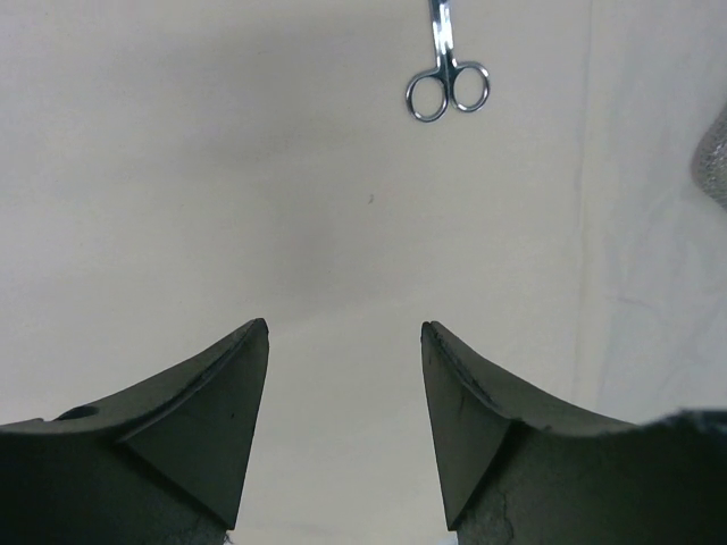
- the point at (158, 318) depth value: 26 centimeters.
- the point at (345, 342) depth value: 31 centimeters.
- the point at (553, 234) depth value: 32 centimeters.
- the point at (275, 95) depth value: 24 centimeters.
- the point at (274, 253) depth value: 27 centimeters.
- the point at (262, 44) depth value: 23 centimeters.
